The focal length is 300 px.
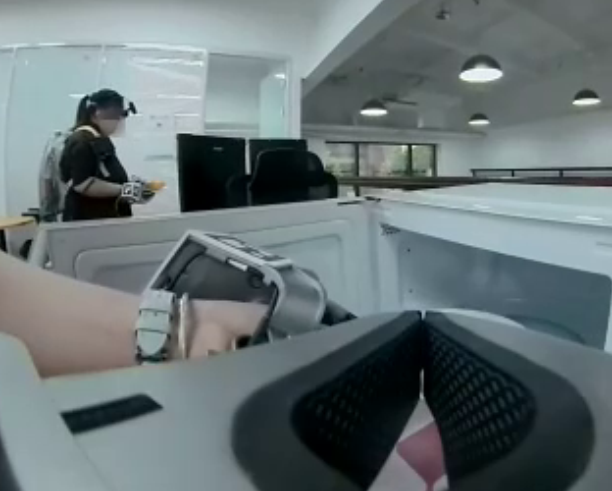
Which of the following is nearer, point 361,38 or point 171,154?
point 361,38

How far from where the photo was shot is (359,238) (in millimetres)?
379

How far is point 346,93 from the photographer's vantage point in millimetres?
5215

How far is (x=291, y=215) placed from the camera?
34.1 cm

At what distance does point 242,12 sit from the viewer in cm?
281.8

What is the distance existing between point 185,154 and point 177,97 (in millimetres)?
2098

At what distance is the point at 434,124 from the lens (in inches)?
219.31

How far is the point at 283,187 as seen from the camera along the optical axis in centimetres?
135.7

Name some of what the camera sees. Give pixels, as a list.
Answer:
- person [97, 158]

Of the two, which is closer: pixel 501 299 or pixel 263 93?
pixel 501 299

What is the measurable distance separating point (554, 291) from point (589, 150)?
6191 mm

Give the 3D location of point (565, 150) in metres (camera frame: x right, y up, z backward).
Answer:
(5.106, 1.751, -4.143)

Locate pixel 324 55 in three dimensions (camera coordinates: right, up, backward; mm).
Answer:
(65, 1760, -2496)

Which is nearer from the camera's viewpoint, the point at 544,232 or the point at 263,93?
the point at 544,232

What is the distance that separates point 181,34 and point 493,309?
12.197 feet

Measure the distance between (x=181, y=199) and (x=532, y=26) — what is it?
5066 millimetres

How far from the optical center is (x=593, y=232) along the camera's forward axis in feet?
0.40

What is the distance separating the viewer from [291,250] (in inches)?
13.91
